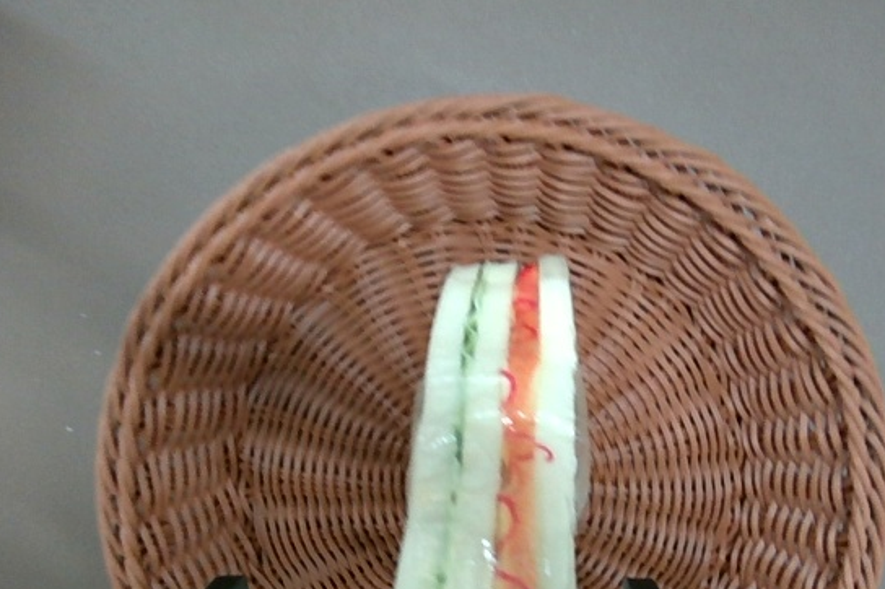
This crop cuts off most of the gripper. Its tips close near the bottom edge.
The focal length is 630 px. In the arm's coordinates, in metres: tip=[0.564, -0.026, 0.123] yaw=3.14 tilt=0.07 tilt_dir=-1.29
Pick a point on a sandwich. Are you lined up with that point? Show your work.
Sandwich: pixel (493, 475)
Going straight down, the gripper lands at: (440, 588)
Offset right in the image ≈ 0.014 m
Offset up in the image ≈ 0.025 m
Image right, in the arm's axes = (cos(yaw), sin(yaw)) = (cos(3.14), sin(3.14)) = (-1.000, 0.002)
Image up, in the arm's axes = (-sin(yaw), cos(yaw)) = (-0.002, -1.000)
Move = offset right × image right + offset up × image up = 0.014 × (-1.000, 0.002) + 0.025 × (-0.002, -1.000) = (-0.014, -0.025) m
New position = tip + move = (0.564, -0.026) + (-0.014, -0.025) = (0.550, -0.051) m
Distance to move = √((-0.014)² + (-0.025)²) = 0.029 m
Lined up (within 0.02 m)? 0.029 ≥ 0.02, so no
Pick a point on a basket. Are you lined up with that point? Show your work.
Basket: pixel (728, 459)
Going straight down, the gripper lands at: (440, 588)
Offset right in the image ≈ 0.114 m
Offset up in the image ≈ 0.007 m
Image right, in the arm's axes = (cos(yaw), sin(yaw)) = (cos(3.14), sin(3.14)) = (-1.000, 0.002)
Image up, in the arm's axes = (-sin(yaw), cos(yaw)) = (-0.002, -1.000)
Move = offset right × image right + offset up × image up = 0.114 × (-1.000, 0.002) + 0.007 × (-0.002, -1.000) = (-0.114, -0.007) m
New position = tip + move = (0.564, -0.026) + (-0.114, -0.007) = (0.450, -0.033) m
Distance to move = √((-0.114)² + (-0.007)²) = 0.114 m
Lined up (within 0.02 m)? 0.114 ≥ 0.02, so no
